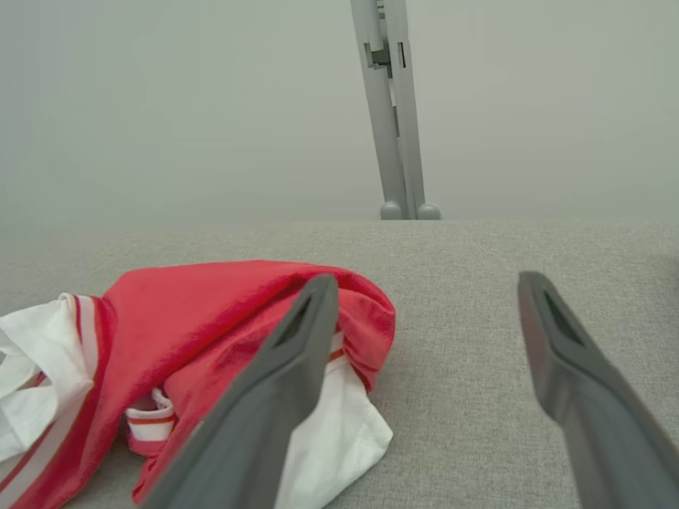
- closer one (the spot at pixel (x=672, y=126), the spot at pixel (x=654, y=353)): The spot at pixel (x=654, y=353)
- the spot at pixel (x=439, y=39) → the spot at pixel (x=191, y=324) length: 0.543 m
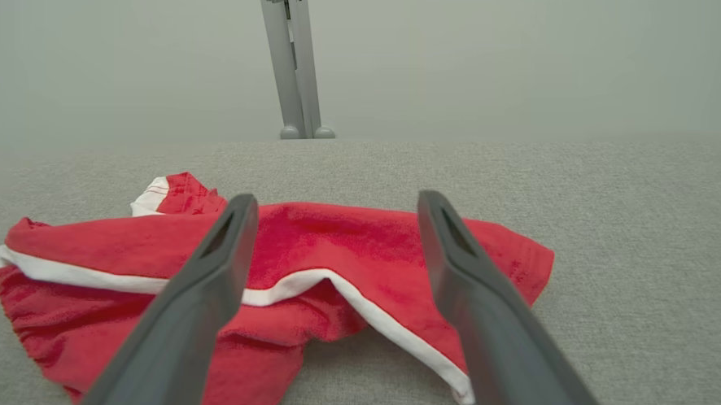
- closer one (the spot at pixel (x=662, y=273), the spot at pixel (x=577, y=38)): The spot at pixel (x=662, y=273)
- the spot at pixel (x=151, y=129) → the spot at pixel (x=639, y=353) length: 0.829 m
